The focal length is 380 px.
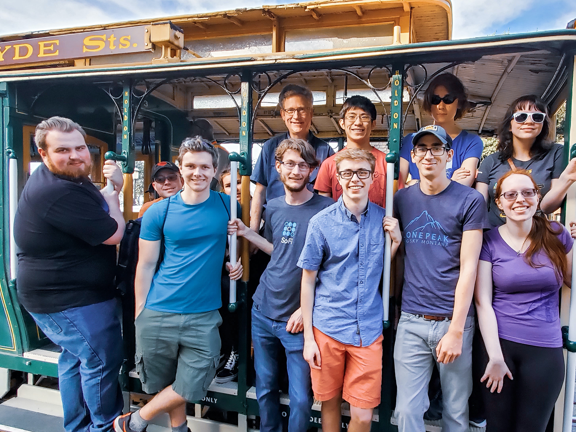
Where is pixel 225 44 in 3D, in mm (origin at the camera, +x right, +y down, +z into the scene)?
(-671, -1859, 4175)

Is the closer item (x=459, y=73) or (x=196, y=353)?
(x=196, y=353)

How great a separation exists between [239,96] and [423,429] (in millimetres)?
4035

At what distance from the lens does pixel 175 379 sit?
258 cm

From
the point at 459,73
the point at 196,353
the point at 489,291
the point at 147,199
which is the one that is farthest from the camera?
the point at 147,199

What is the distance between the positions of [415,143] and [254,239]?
118cm

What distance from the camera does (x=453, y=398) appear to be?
2050 millimetres

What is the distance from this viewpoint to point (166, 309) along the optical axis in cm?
248

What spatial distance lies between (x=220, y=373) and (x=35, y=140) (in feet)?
6.93

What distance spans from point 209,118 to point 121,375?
337cm

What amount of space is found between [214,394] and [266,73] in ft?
8.13

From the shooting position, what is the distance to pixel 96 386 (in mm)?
2640

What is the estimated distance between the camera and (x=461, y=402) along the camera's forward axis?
80.7 inches

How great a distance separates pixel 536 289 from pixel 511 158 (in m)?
0.87

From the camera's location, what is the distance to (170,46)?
2.91 meters

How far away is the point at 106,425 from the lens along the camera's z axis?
2.67 m

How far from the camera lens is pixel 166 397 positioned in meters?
2.58

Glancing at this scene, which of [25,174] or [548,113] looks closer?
[548,113]

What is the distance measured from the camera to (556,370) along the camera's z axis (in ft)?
6.45

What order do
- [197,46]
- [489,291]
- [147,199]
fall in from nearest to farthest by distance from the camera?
[489,291] < [197,46] < [147,199]

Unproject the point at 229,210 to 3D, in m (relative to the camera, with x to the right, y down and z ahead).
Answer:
(-0.40, -0.04, 2.67)

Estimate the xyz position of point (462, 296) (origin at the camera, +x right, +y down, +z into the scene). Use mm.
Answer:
(915, 419, 1969)

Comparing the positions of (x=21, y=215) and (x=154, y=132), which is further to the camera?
(x=154, y=132)
